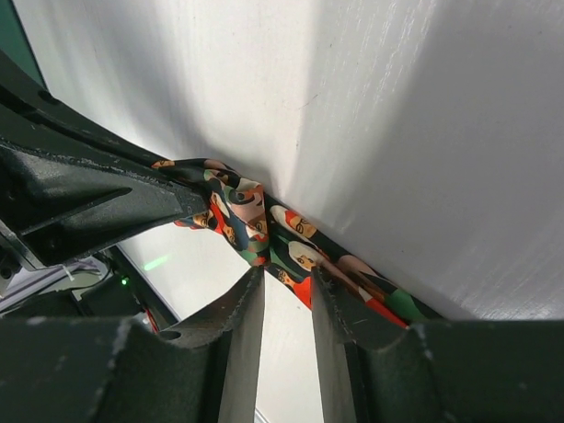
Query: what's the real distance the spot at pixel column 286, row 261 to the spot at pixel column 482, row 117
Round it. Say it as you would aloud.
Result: Ten centimetres
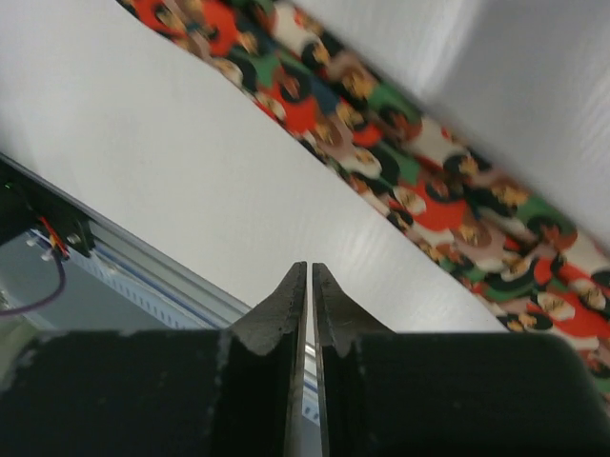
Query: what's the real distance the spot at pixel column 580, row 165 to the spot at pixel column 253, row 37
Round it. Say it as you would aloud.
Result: Sixteen centimetres
